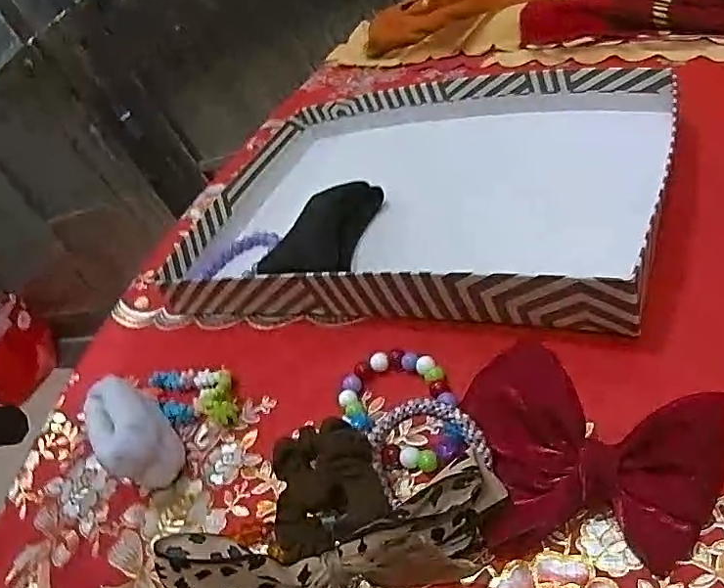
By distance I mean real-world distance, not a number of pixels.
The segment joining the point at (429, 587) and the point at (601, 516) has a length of 7.4 centimetres.
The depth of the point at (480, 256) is 34.1 centimetres.
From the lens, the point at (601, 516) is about 20.6 centimetres away.
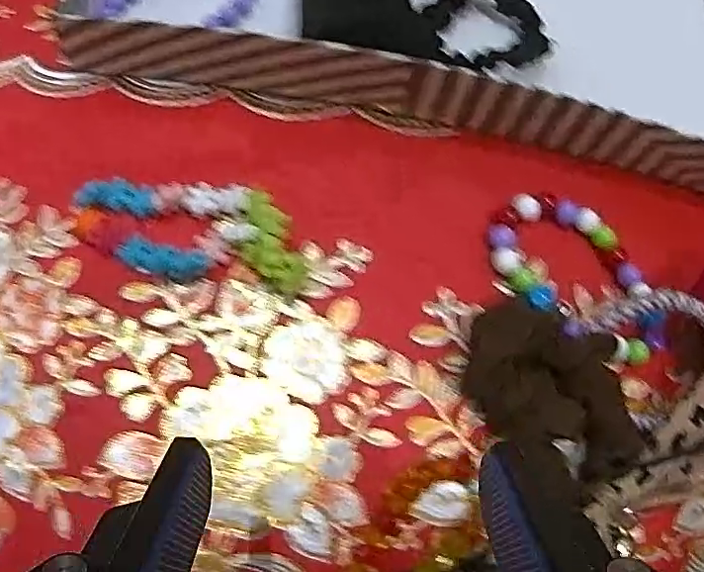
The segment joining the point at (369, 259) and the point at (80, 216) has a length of 10.8 centimetres.
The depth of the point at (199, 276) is 20.8 centimetres.
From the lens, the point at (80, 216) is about 20.8 centimetres away.
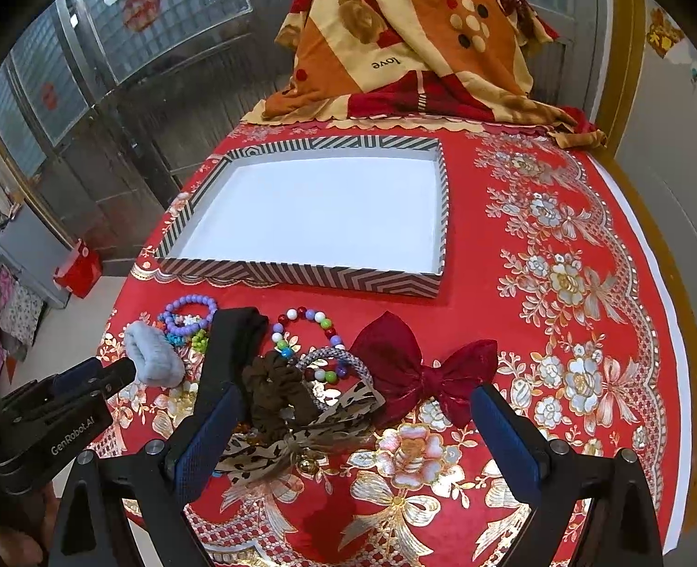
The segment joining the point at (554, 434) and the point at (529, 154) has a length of 41.4 centimetres.
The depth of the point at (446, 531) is 13.9 centimetres.
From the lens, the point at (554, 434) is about 16.1 centimetres away.
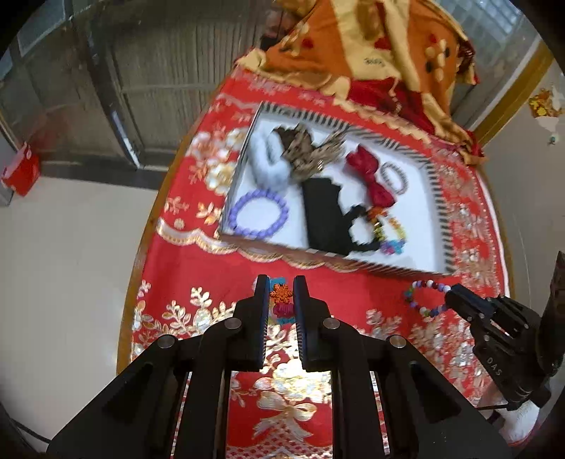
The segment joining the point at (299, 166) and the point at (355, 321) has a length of 19.8 centimetres.
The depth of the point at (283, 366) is 20.2 centimetres.
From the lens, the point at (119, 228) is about 99.7 centimetres away.
